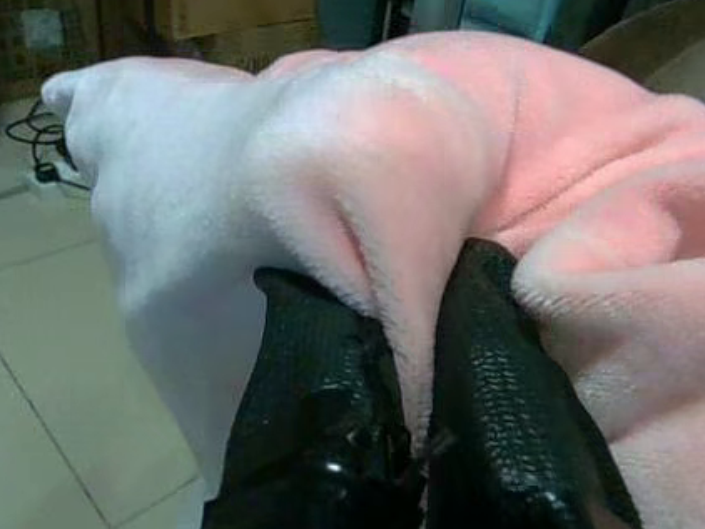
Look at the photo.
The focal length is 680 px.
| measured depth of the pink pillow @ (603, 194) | 98 millimetres |
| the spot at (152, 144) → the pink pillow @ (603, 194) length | 95 millimetres |
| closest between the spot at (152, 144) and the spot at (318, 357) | The spot at (318, 357) |
